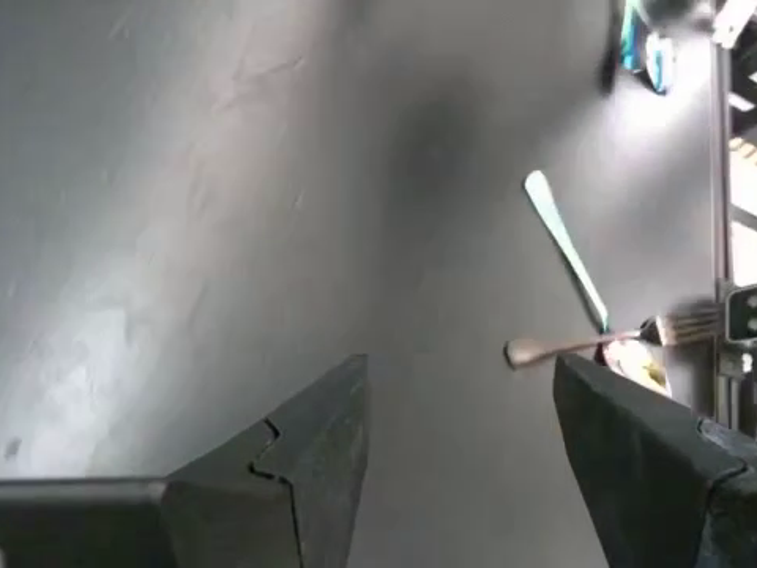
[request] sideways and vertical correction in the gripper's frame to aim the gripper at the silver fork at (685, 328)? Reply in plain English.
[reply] It's 0.183 m to the right and 0.097 m down in the gripper's frame.
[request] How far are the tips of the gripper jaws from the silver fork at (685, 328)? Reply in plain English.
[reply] The fingertips are 0.318 m from the silver fork.
